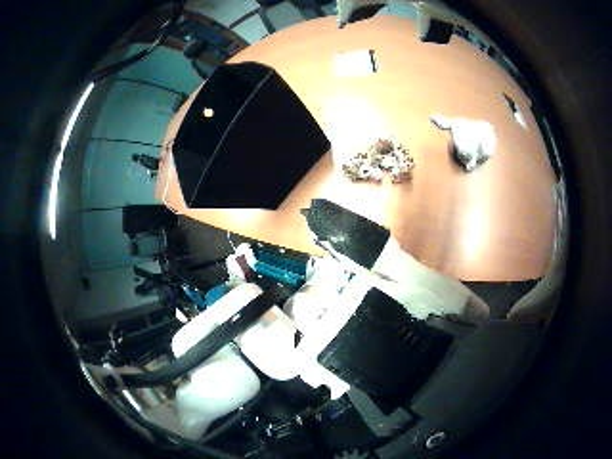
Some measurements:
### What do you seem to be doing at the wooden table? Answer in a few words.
Possibly handling objects on the table

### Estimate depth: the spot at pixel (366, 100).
0.315 m

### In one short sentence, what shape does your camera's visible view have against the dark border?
The visible view is roughly circular.

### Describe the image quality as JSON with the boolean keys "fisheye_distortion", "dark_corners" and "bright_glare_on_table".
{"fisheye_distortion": true, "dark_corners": true, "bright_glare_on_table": true}

